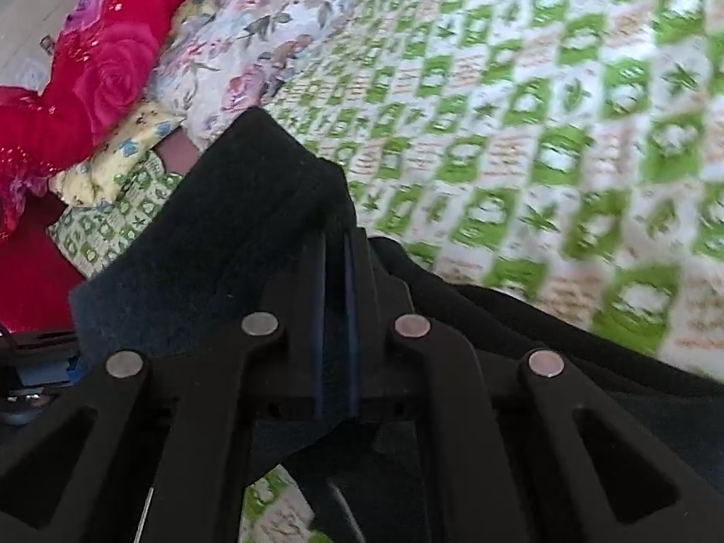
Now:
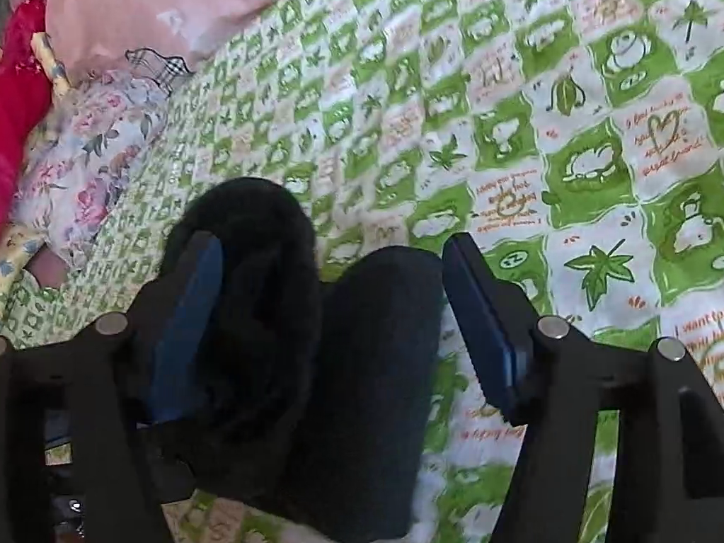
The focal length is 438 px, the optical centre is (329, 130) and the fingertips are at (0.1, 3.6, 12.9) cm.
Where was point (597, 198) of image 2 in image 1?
out of view
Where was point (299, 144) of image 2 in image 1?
[563, 97]
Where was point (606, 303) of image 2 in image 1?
out of view
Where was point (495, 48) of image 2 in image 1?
out of view
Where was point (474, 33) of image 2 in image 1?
out of view
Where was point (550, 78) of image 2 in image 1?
out of view
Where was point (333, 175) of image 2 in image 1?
[621, 163]
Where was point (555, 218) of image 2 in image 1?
out of view
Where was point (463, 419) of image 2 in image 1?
out of view
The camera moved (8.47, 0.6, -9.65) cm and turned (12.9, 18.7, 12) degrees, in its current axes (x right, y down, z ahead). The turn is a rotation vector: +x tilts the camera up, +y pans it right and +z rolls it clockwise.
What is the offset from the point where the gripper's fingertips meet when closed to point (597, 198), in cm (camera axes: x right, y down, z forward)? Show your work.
Same point in image 1: out of view, so can't triangulate
Depth by eye ≈ 14.1 cm
Right of the camera ≈ 10.1 cm
Down from the camera ≈ 2.6 cm
From the fingertips = (right, down, depth) - fingertips = (10.1, 2.6, 14.1) - (0.1, 3.6, 12.9) = (10.0, -1.0, 1.2) cm
Would closing now pinch that exact spot? no
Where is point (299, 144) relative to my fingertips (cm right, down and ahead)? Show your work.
Same point in image 1: (563, 97)
Lens distortion: too large to triangulate
Depth by eye ≈ 37.6 cm
Right of the camera = (x - centre x) · depth / focal length = (299 - 329) · 37.6 / 438 = -2.6 cm
Down from the camera = (y - centre y) · depth / focal length = (144 - 130) · 37.6 / 438 = 1.2 cm
From the fingertips = (right, down, depth) - fingertips = (-2.6, 1.2, 37.6) - (0.1, 3.6, 12.9) = (-2.7, -2.4, 24.7) cm
Would closing now pinch that exact spot? no
